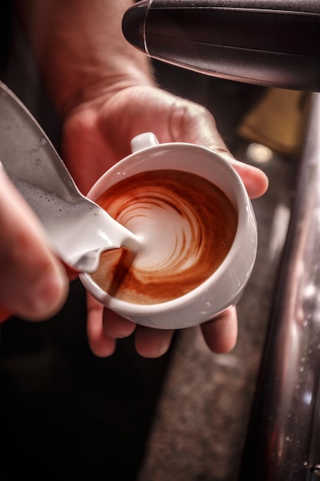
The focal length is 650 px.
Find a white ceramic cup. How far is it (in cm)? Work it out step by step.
Pixel: (230, 266)
Opposite edges: (178, 143), (195, 324)
Size in the image = √((195 − 178)² + (324 − 143)²) = 182 px
Real size ≈ 10.0 cm
Distance from the camera = focal length × real size ÷ size in the image = 650 × 10.0 ÷ 182 = 35.7 cm
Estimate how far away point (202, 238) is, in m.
0.381
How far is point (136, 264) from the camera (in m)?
0.386
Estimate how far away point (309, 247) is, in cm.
42.8
